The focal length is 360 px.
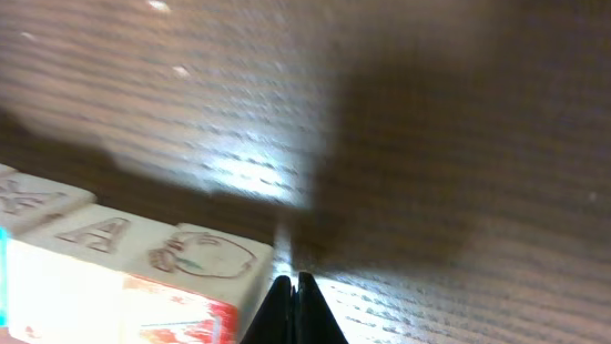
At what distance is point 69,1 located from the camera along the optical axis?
3.81 inches

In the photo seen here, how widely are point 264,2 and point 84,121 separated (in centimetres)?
6.5

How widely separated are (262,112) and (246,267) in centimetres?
4.1

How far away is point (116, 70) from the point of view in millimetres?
99

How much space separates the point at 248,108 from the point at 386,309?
6.8cm

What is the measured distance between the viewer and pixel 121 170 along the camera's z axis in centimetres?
10.7

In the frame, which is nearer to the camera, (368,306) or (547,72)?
(547,72)

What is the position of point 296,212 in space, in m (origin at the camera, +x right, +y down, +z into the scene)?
(-0.003, 0.011, 0.100)

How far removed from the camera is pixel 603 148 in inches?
3.30

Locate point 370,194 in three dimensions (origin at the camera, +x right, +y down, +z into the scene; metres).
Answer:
(0.017, 0.006, 0.095)

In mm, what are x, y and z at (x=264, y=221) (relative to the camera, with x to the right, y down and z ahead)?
(-12, 14, 102)

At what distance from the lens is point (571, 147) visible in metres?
0.09

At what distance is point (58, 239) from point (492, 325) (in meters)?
0.12

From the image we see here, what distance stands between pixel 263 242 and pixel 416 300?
4.5 centimetres

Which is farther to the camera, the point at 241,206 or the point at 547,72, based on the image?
the point at 241,206

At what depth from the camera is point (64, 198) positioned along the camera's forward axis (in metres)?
0.10

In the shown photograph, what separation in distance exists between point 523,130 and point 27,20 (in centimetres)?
13.8

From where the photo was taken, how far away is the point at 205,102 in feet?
0.32

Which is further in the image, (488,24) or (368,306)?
(368,306)

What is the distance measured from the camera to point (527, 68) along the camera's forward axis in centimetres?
8.3

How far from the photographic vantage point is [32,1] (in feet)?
0.32
